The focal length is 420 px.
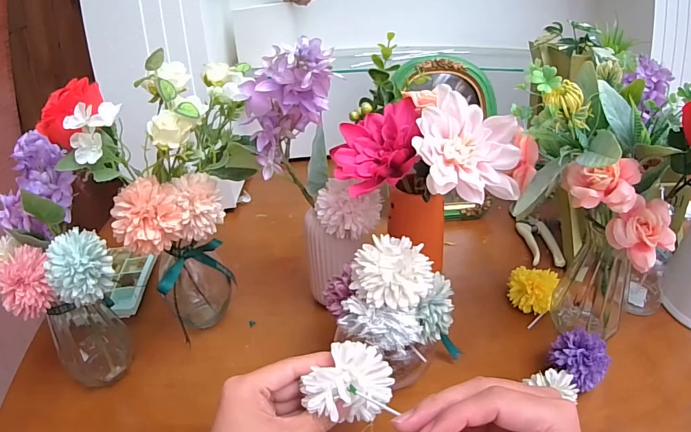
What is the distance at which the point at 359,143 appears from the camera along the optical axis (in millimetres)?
377

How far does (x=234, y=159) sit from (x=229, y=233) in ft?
0.92

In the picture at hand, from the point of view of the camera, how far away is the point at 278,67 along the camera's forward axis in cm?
32.0

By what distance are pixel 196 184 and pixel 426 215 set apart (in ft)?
0.73

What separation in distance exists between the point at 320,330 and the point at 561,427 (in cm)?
31.0

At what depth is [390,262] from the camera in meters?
0.32

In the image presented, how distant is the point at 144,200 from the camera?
325 millimetres

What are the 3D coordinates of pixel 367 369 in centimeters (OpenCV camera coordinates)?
(1.6, 10.8, 28.4)

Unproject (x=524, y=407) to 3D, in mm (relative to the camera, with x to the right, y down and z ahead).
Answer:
(90, 94, 180)

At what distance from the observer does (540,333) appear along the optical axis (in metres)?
0.42

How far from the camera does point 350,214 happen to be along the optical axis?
1.293 feet

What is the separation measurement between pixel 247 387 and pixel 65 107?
0.26m

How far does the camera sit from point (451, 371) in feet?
1.27

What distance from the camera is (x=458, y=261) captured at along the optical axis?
0.54 metres

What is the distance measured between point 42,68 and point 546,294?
1.04 metres

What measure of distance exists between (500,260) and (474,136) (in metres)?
0.26

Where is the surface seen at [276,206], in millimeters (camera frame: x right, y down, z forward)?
(-111, -15, 675)

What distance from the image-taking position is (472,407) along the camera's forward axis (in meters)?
0.18
